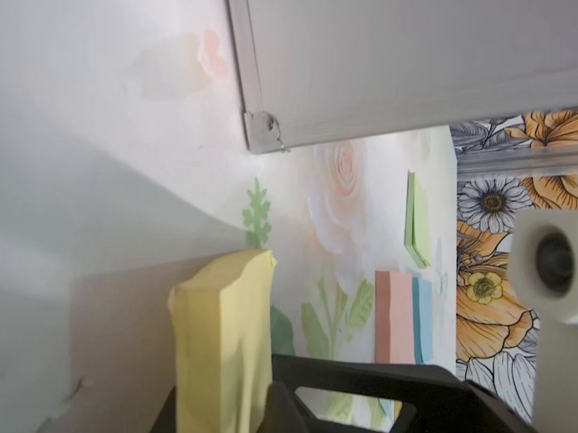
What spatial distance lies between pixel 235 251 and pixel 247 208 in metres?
0.02

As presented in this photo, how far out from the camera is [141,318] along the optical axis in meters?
0.10

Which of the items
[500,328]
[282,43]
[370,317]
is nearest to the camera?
[282,43]

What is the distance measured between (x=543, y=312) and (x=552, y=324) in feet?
0.04

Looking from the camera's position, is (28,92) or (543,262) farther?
(543,262)

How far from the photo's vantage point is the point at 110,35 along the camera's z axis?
0.09 metres

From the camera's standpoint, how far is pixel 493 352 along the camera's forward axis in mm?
735

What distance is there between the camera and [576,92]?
3.73 inches

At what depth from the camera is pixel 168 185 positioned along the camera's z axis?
0.10 meters

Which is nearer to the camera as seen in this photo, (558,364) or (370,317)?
(558,364)

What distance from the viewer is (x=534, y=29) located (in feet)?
0.31

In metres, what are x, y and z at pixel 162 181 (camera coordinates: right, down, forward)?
(-0.039, -0.010, 0.103)

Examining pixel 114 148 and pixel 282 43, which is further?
pixel 282 43

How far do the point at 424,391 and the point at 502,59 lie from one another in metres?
0.11

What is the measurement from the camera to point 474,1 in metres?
0.10

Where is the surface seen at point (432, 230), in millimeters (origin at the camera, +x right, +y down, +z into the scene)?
(187, 16, 525)

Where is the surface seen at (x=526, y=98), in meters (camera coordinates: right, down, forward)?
(0.058, -0.028, 0.099)

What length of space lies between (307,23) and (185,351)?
10.2cm

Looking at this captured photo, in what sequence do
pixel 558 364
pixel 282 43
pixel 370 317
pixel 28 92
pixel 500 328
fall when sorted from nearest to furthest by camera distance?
pixel 28 92 → pixel 282 43 → pixel 558 364 → pixel 370 317 → pixel 500 328

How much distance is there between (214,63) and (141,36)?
32 mm

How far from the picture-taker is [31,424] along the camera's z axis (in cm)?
7.0

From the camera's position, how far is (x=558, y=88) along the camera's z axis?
96mm

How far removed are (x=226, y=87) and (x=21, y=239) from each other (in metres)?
0.09
